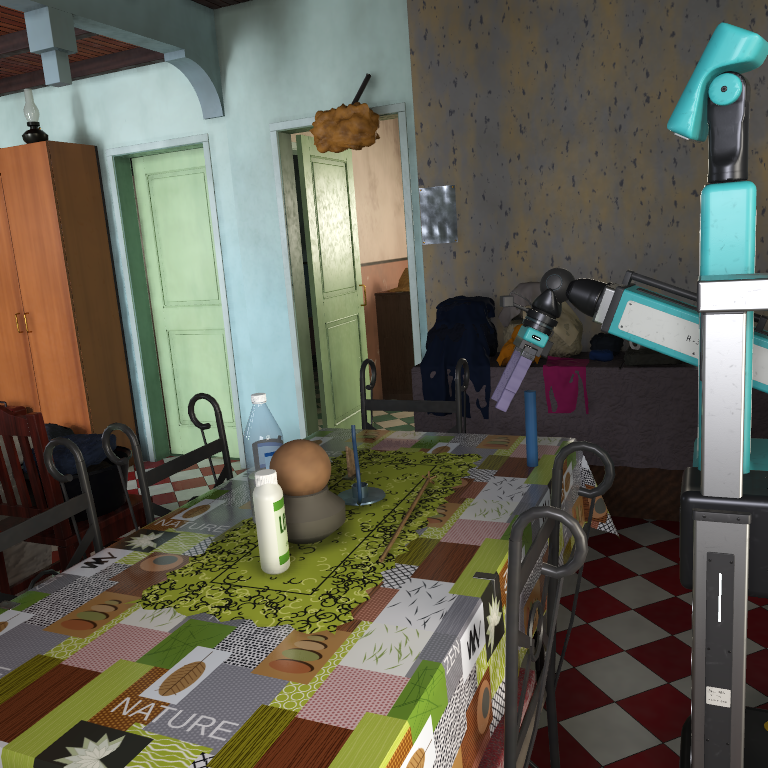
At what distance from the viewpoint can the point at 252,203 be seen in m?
4.318

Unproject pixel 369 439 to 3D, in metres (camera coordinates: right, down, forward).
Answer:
(-0.047, 0.180, 2.363)

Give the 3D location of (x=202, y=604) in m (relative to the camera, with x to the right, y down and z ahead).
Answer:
(-0.333, 0.405, 1.335)

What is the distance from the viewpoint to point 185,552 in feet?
5.174

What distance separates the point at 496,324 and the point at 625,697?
2.109 m

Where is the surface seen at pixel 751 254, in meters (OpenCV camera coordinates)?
(0.581, -0.205, 1.151)

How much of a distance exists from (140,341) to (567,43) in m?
3.183

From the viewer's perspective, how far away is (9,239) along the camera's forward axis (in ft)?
15.087

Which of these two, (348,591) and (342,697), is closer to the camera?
(342,697)

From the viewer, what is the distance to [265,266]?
4372 mm

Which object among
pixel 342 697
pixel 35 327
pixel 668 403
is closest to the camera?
pixel 342 697

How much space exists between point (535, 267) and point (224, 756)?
10.320 feet

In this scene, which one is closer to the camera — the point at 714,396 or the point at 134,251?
the point at 714,396

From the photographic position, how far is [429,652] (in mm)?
1129

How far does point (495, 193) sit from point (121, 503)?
91.68 inches

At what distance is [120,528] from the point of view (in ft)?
8.987

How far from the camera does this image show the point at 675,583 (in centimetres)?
282.7

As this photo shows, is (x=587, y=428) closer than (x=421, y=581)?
No

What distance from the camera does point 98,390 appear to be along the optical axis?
4.713 m

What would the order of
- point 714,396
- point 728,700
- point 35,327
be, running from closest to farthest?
point 714,396 → point 728,700 → point 35,327

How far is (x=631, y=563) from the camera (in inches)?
118.88

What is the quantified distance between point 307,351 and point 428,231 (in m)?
1.108

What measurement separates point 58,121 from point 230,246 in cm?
152.4
